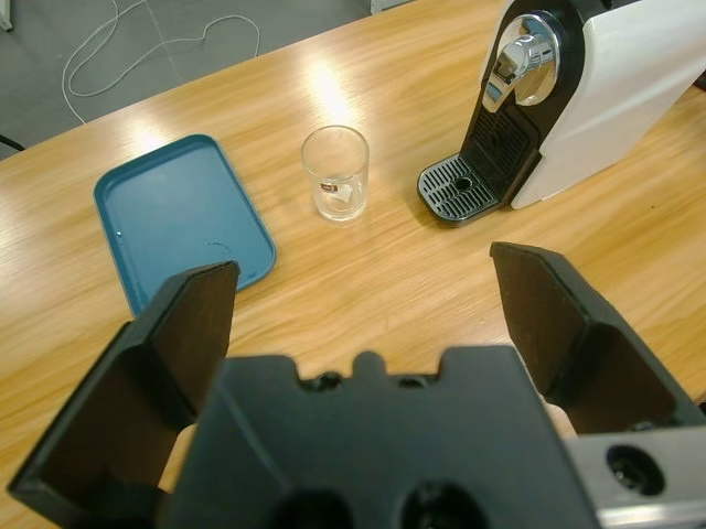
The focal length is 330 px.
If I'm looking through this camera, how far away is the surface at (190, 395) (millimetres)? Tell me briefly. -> Maybe 86 mm.
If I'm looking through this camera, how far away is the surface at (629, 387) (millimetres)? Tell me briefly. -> Maybe 67 mm.
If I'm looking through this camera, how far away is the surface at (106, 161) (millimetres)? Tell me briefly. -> Maybe 443 mm.
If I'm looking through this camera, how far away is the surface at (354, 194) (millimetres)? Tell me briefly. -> Maybe 365 mm.
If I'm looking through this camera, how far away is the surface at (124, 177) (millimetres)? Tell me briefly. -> Maybe 429 mm.
